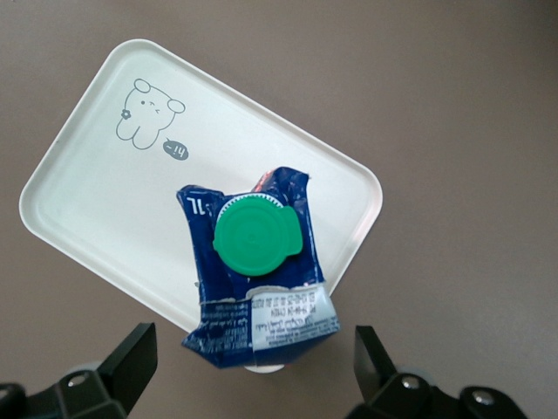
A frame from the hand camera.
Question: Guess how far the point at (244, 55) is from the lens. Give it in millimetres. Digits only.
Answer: 346

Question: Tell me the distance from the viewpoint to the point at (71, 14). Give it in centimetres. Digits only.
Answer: 35.1

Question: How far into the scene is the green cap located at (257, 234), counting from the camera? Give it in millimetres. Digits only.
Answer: 133

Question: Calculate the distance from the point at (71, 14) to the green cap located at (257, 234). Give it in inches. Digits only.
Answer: 14.7

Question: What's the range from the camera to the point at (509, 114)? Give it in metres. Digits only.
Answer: 0.339

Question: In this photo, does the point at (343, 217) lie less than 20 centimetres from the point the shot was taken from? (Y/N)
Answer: N

